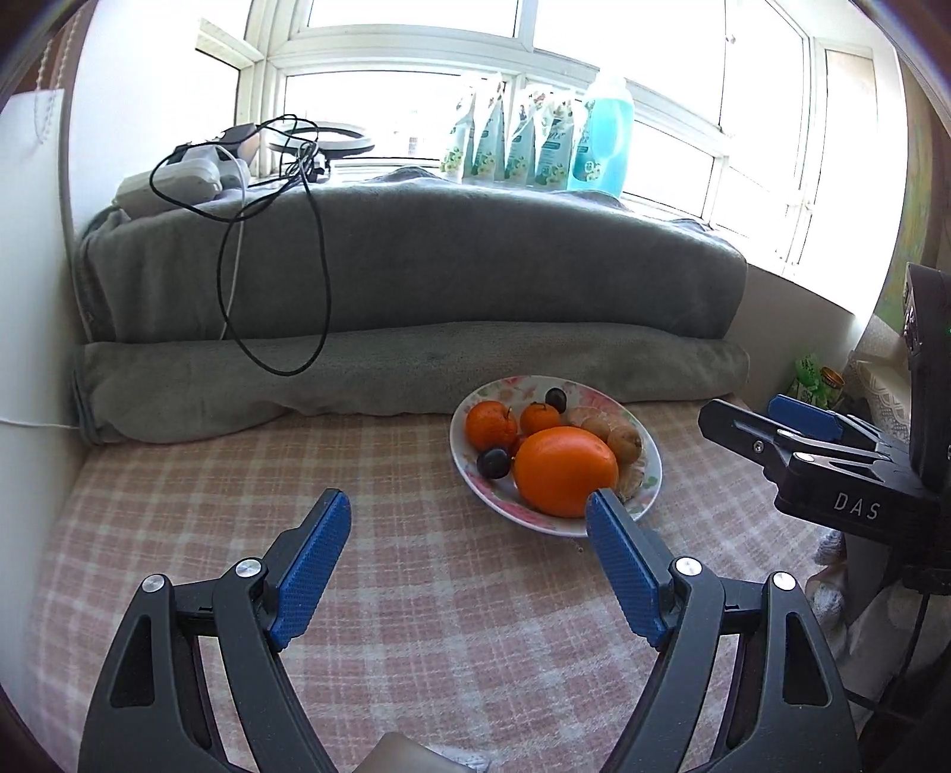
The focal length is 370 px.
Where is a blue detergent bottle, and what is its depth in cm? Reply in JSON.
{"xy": [599, 165], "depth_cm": 56.2}
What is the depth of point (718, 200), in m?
1.074
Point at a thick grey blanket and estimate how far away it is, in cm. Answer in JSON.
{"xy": [153, 393], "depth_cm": 25.3}
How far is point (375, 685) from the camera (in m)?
0.152
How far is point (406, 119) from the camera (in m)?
0.810
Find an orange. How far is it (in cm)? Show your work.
Location: (559, 465)
Edges: (528, 502), (597, 437)
Size in pixels = sqrt((597 - 528)**2 + (502 - 437)**2) = 95 px
Physical size ~ 6.5 cm
Distance = focal length * physical size / size in pixels = 370 * 6.5 / 95 = 25.3 cm
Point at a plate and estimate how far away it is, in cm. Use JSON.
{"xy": [520, 390], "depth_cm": 34.8}
